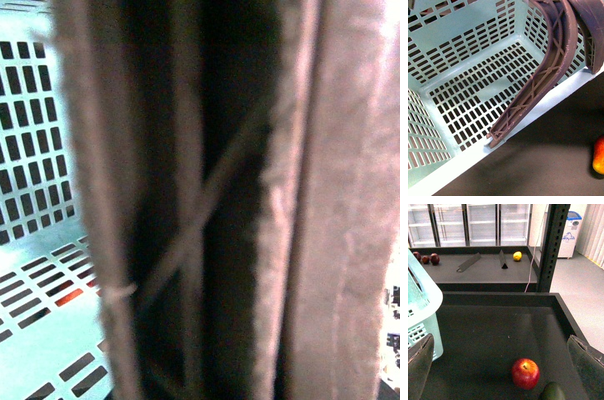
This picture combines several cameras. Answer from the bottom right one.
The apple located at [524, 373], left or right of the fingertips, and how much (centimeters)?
9.5 cm to the right, approximately.
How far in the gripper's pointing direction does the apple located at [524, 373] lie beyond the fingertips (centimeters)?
Around 21.3 cm to go.
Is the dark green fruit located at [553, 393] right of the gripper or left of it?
Right, no doubt.
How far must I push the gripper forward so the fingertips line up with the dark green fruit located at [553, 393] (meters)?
Estimated 0.169 m.
